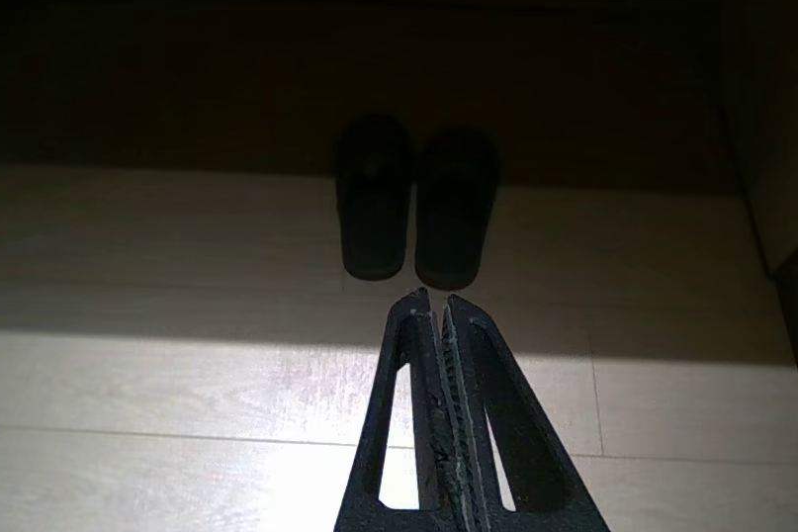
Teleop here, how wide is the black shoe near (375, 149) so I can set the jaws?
approximately 9.6 cm
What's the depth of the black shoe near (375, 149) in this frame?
approximately 85.0 cm
